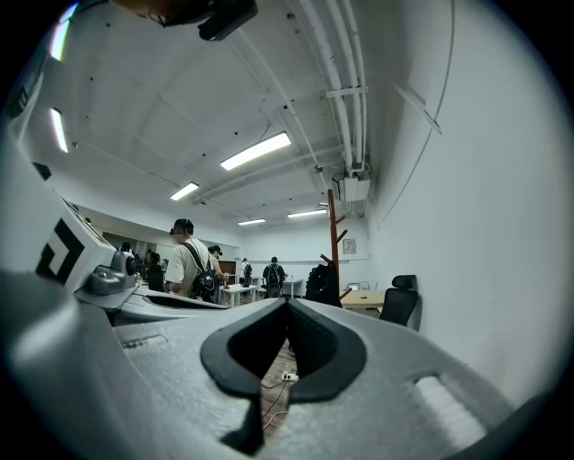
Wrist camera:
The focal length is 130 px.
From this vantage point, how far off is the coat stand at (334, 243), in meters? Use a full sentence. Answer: The coat stand at (334, 243) sits 0.65 meters from the camera.
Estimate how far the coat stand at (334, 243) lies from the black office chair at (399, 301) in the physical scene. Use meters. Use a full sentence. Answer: The black office chair at (399, 301) and the coat stand at (334, 243) are 1.28 meters apart.
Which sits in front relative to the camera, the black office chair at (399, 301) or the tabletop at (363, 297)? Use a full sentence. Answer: Of the black office chair at (399, 301) and the tabletop at (363, 297), the lower depth value goes to the black office chair.
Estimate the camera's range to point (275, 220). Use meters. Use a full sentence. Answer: Point (275, 220) appears at a camera distance of 5.46 meters.
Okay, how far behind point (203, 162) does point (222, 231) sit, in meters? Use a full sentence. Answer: Seen from the camera, point (222, 231) lies further off than point (203, 162) by about 2.52 meters.
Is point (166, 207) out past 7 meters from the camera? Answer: no
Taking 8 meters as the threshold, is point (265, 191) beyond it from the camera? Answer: no
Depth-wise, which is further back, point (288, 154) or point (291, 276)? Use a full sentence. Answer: For point (288, 154) versus point (291, 276), the deeper object is point (291, 276).
